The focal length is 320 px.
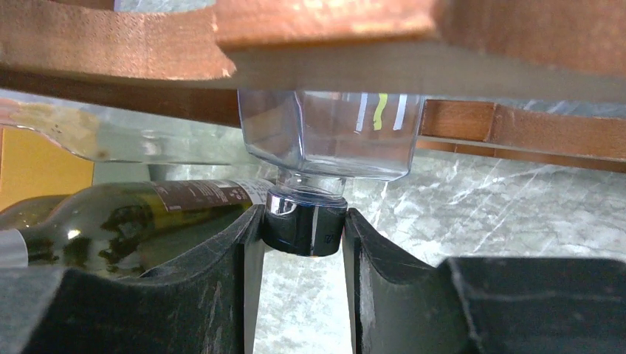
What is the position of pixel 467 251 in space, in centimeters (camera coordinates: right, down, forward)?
(12.2, 6.3, 26.1)

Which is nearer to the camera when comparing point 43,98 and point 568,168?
point 43,98

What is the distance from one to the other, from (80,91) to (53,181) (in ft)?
1.055

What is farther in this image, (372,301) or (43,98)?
(43,98)

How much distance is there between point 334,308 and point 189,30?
30.9 centimetres

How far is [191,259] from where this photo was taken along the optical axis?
0.086m

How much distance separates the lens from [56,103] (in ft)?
0.589

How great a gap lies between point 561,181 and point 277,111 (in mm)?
225

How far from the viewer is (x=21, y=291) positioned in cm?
3.4

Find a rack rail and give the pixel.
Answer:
(332, 44)

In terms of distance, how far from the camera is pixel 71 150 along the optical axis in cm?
19.5

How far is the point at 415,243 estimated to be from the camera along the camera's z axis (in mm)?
282

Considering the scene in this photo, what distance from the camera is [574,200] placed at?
0.741ft

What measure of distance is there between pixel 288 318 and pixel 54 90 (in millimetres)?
319

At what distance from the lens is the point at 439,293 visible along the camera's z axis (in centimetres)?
3.9

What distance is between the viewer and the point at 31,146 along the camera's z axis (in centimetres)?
32.2

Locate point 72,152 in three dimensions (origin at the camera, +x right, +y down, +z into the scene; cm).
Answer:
(-15.3, -1.4, 19.7)

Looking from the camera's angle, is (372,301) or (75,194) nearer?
(372,301)
